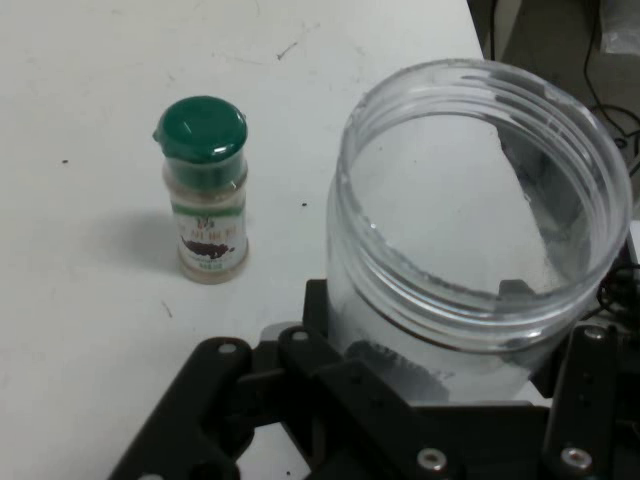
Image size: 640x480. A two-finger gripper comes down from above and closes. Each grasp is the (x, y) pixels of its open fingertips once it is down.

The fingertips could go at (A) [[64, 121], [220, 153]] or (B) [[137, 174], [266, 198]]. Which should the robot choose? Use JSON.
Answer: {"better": "B", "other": "finger_hits_object"}

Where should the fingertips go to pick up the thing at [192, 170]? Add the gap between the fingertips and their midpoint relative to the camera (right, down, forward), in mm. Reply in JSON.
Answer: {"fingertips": [[136, 182], [274, 164]], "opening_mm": 62, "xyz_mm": [-51, -30, 275]}

